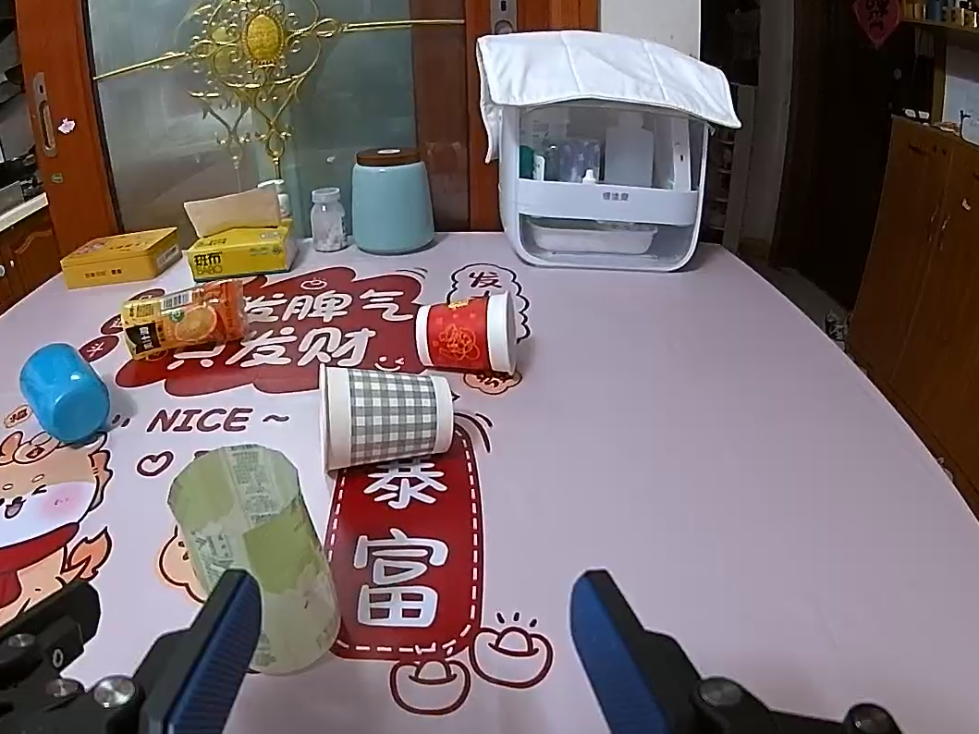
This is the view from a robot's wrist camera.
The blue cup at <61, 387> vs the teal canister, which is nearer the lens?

the blue cup

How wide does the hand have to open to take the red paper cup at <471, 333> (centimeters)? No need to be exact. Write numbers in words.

six centimetres

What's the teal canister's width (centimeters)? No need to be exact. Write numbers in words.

ten centimetres

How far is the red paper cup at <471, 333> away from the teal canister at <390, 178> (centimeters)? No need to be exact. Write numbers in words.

thirty-four centimetres

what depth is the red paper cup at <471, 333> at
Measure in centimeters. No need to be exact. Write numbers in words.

forty-five centimetres

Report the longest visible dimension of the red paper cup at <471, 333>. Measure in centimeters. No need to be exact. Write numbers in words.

eight centimetres

